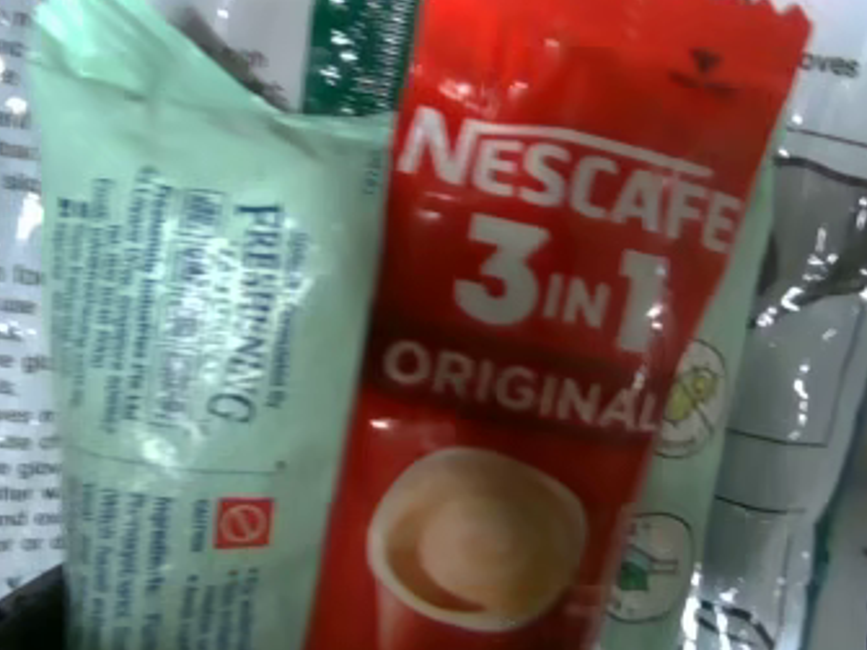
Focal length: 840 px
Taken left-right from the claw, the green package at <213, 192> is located 0.023 m left.
